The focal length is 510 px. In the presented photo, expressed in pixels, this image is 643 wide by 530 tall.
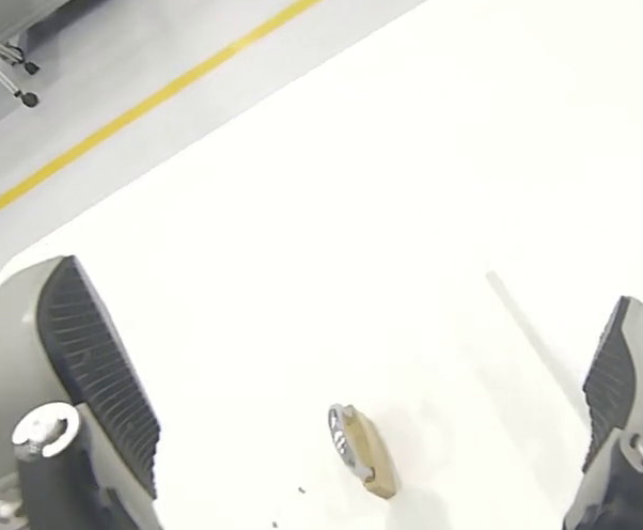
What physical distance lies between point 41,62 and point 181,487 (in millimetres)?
2984

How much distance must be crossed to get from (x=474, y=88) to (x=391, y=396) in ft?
0.822

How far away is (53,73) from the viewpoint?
2.574 meters

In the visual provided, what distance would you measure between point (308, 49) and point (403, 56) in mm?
1442

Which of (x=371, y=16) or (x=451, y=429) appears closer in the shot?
(x=451, y=429)

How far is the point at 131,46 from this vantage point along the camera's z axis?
2.371m

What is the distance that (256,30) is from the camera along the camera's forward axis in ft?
6.513

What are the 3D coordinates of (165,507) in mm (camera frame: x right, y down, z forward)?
(-98, 152, 323)

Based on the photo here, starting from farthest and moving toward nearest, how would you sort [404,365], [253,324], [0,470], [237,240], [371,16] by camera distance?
[371,16], [237,240], [253,324], [404,365], [0,470]

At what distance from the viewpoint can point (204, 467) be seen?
326mm

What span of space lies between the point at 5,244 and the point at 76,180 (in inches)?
13.65

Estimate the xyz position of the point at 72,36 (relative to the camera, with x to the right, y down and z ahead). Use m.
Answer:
(-1.283, -1.173, 2.724)

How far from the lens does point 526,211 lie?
32.2 centimetres

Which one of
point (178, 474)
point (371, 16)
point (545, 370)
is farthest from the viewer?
point (371, 16)

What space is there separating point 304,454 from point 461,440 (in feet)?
0.309

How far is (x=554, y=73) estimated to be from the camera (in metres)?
0.369

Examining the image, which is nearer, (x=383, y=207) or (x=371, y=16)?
(x=383, y=207)

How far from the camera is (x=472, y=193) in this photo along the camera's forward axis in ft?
1.137

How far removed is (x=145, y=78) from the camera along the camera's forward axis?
7.054 feet

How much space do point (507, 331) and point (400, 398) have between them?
2.93 inches

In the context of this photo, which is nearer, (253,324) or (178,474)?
(178,474)

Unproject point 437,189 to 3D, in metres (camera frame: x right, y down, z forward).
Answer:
(0.083, -0.054, 0.361)

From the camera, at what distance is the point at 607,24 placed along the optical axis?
373 mm
